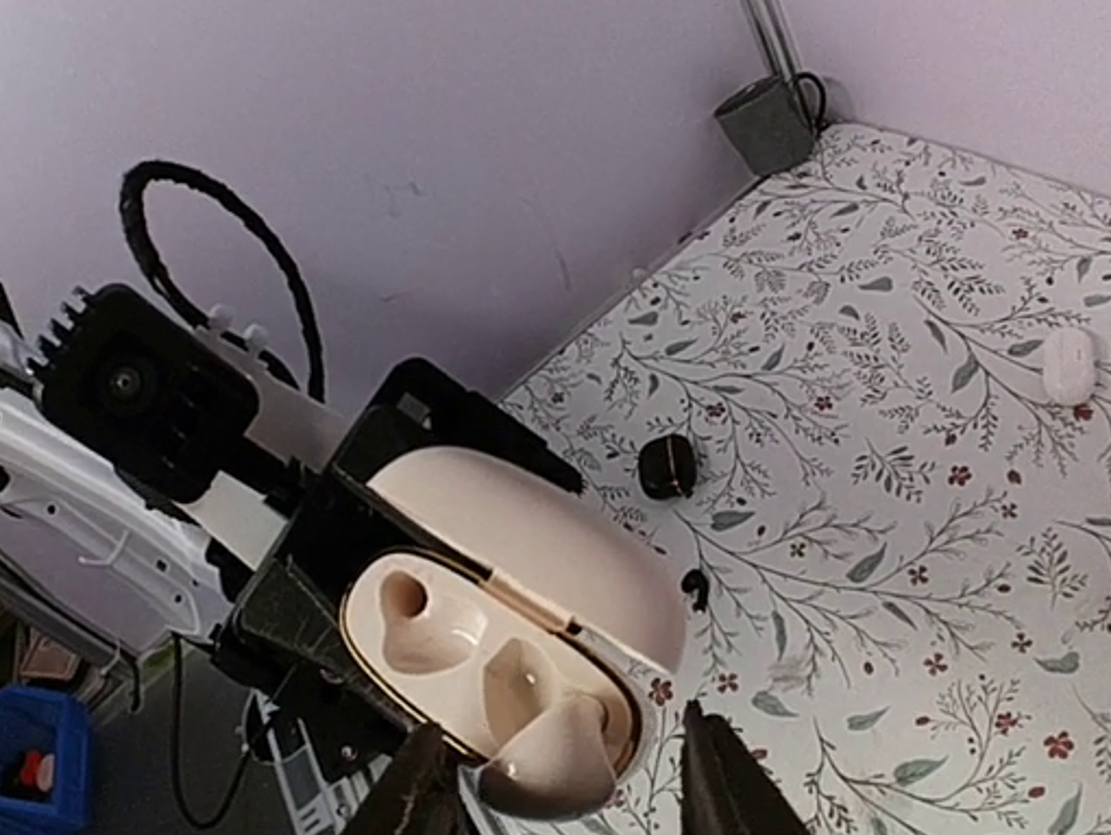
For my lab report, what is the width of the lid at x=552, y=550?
1.5 cm
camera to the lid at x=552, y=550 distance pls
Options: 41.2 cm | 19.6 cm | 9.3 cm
9.3 cm
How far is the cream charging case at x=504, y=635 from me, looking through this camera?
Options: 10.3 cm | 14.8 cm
10.3 cm
